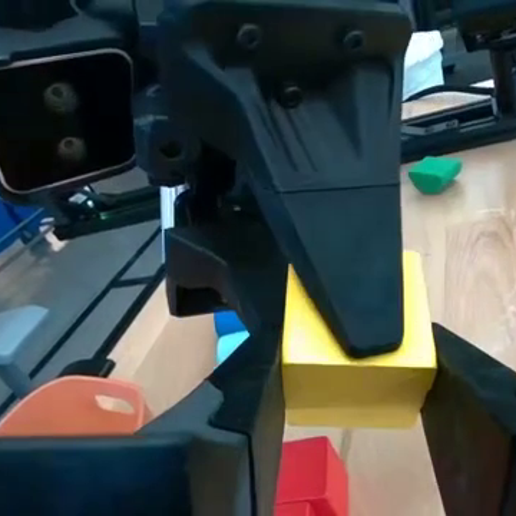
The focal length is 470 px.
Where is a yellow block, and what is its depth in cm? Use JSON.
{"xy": [349, 393], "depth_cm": 9.2}
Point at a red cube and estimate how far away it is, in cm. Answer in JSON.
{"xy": [313, 472], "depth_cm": 20.2}
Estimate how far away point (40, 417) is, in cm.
27.5
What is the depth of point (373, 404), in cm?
9.6
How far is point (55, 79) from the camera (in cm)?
12.1
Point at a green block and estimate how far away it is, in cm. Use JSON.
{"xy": [435, 172], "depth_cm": 40.2}
